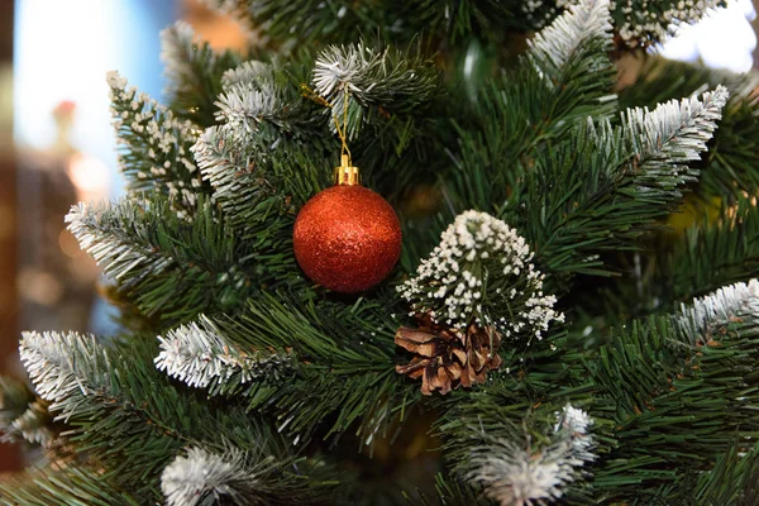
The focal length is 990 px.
Input: Seen from the camera, which is farther off, the spot at column 414, row 244 or the frosted berry sprig at column 482, row 280?
Output: spot at column 414, row 244
Input: Seen from the camera, which is farther off, the spot at column 707, row 234 or the glittery red bauble?
Output: spot at column 707, row 234
Input: Tell me how far into the scene the pine cone at column 448, row 354 sits, measured from the camera. (Unit: inches) Just the number.
Output: 22.3
